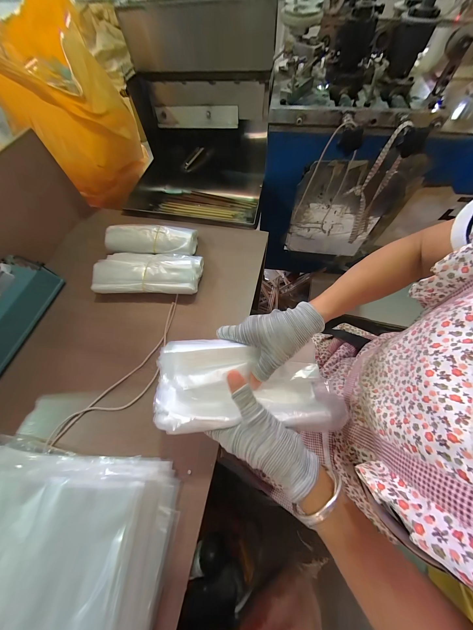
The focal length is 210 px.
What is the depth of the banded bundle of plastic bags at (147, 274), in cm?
44.9
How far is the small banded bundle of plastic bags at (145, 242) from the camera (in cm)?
48.1
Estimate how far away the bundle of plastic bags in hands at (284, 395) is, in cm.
27.4
